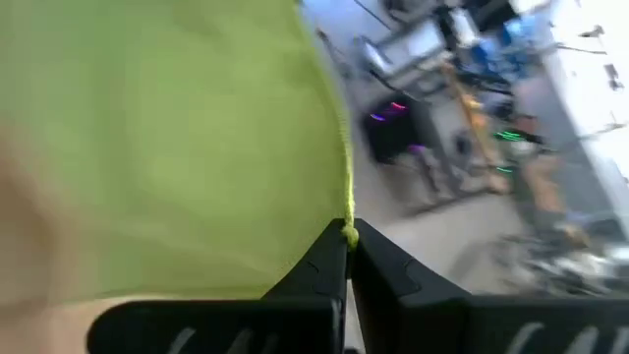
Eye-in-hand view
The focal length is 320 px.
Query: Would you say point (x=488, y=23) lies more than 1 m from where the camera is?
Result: yep
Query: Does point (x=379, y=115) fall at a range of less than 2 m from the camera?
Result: nope
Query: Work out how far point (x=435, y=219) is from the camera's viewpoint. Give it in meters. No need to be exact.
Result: That's 3.3 m.
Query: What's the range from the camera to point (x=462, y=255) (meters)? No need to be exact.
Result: The depth is 3.3 m.
